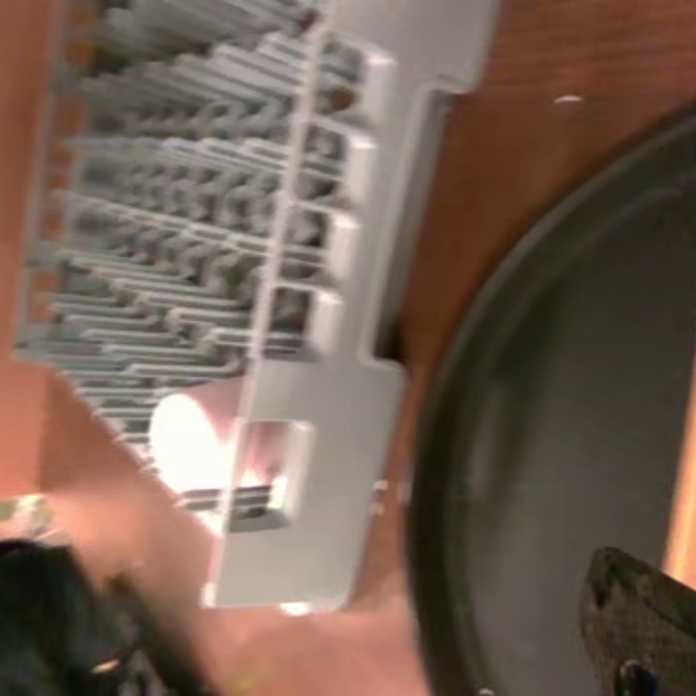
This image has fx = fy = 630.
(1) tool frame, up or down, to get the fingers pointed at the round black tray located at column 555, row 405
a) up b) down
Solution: b
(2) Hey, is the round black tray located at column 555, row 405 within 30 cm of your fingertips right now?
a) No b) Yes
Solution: b
